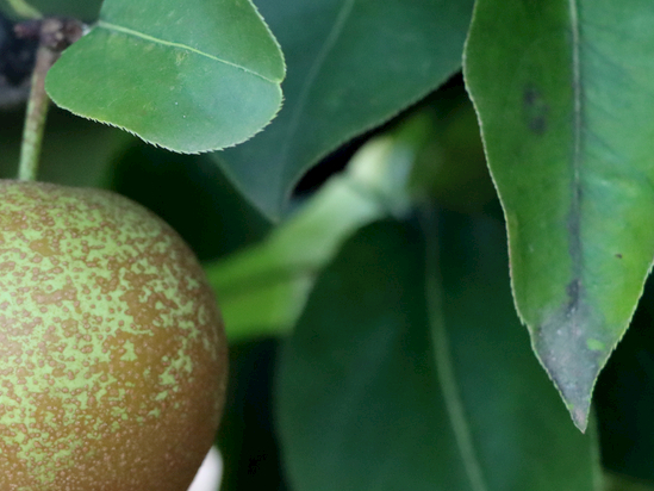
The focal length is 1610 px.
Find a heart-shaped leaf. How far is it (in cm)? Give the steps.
Pixel: (175, 53)
Opposite edges: (92, 30), (280, 84)
Size in the image = √((280 - 92)² + (84 - 30)²) = 196 px
Physical size ≈ 3.3 cm
Depth = focal length × physical size / size in the image = 1610 × 3.3 / 196 = 27.1 cm
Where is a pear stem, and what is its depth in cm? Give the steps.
Pixel: (38, 93)
Opposite edges: (24, 181), (54, 18)
Size in the image = √((54 - 24)² + (181 - 18)²) = 166 px
Physical size ≈ 3.2 cm
Depth = focal length × physical size / size in the image = 1610 × 3.2 / 166 = 31.0 cm
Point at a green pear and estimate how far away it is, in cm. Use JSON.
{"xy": [41, 366], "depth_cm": 28.3}
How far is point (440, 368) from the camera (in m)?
0.388
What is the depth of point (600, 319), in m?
0.274
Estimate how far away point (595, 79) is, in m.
0.291
